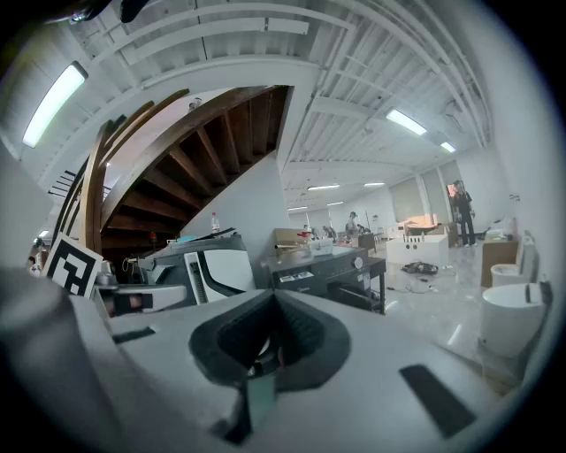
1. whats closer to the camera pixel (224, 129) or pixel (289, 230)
pixel (224, 129)
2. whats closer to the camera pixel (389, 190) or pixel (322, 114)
pixel (322, 114)
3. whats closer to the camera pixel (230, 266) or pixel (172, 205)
pixel (230, 266)
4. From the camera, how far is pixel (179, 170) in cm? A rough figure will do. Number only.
102
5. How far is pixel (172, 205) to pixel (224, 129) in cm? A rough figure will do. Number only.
107
